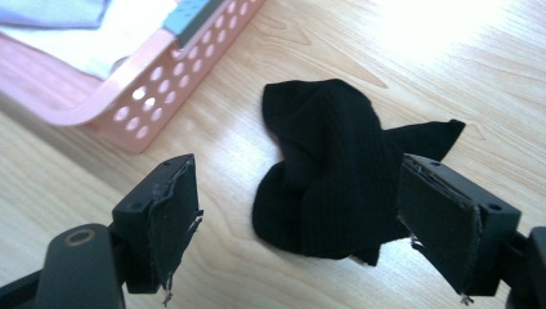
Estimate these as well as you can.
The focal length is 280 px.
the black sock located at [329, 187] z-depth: 182 mm.
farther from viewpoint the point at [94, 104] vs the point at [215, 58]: The point at [215, 58].
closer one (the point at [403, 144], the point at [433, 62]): The point at [403, 144].
